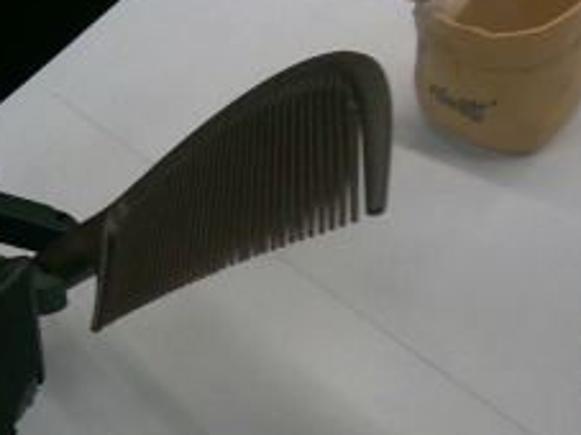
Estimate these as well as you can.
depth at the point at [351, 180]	10.8cm
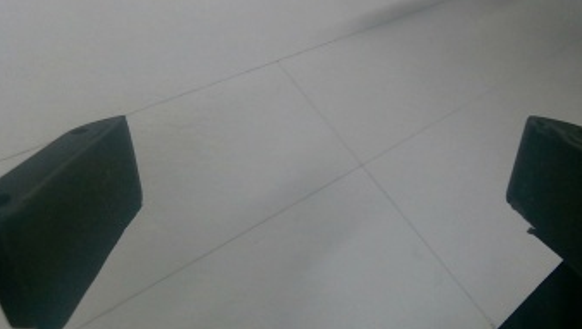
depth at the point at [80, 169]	6.8cm
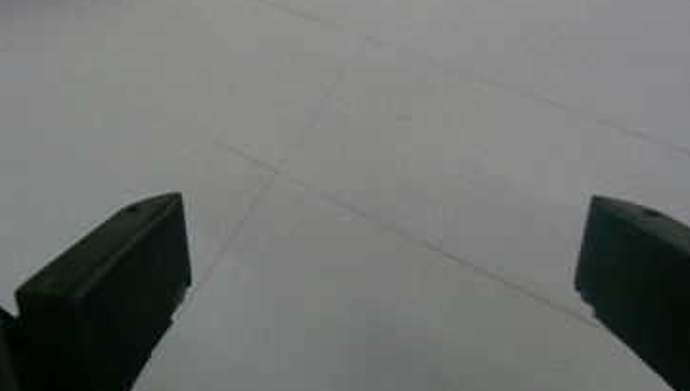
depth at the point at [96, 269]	6.4cm
